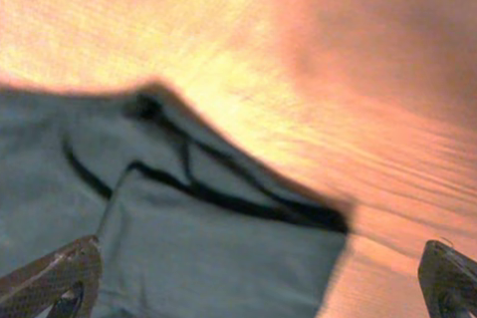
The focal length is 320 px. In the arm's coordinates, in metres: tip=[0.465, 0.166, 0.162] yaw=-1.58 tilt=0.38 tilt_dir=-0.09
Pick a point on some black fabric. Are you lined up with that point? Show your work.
Black fabric: at (72, 166)
Where the gripper would land: (255, 178)
Gap right in the image ~ -0.150 m
Gap up in the image ~ 0.009 m
Image right, in the arm's axes = (cos(yaw), sin(yaw)) = (cos(-1.58), sin(-1.58)) = (-0.009, -1.000)
Image up, in the arm's axes = (-sin(yaw), cos(yaw)) = (1.000, -0.009)
Move = gap right * image right + gap up * image up = -0.150 * (-0.009, -1.000) + 0.009 * (1.000, -0.009) = (0.010, 0.150) m
Goal = tip + move = (0.465, 0.166) + (0.010, 0.150) = (0.475, 0.316) m
Distance to move = sqrt(0.010**2 + 0.150**2) = 0.150 m
Lined up (within 0.02 m)? 0.150 >= 0.02, so no
